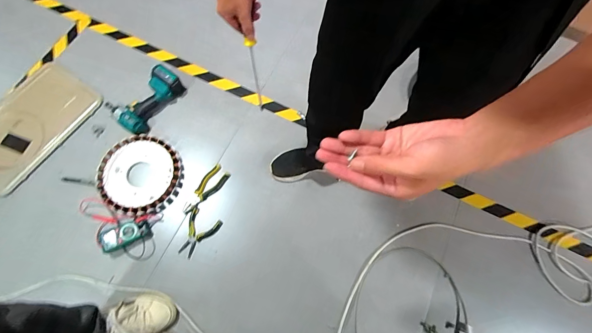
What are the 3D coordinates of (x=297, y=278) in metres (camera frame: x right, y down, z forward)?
(0.003, 0.358, 1.018)

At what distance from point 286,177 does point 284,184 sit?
0.118 ft

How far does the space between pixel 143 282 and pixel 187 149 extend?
0.44m

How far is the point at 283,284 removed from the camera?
3.302 ft

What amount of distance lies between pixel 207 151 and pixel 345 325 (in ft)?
2.29

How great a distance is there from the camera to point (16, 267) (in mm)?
881

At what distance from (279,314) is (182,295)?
29.7 cm

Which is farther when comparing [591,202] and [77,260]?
[591,202]

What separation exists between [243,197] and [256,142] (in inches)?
7.84

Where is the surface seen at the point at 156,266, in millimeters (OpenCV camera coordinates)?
(-429, 306, 935)

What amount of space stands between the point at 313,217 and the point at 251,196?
0.22m

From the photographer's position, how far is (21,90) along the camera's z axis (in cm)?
101.4

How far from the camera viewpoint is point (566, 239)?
43.54 inches

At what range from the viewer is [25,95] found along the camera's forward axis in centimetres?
101.4

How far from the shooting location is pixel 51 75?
1069 millimetres

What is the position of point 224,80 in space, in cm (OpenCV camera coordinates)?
(-27.5, -32.9, 115.6)

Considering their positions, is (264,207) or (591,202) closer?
(264,207)

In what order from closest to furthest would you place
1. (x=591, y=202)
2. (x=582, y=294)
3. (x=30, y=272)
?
(x=30, y=272) < (x=582, y=294) < (x=591, y=202)

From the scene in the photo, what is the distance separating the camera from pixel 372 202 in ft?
3.60

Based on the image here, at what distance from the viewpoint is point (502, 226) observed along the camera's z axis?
1.09 meters

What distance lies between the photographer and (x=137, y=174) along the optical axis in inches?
39.57

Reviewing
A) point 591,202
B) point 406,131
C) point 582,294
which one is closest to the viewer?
point 406,131
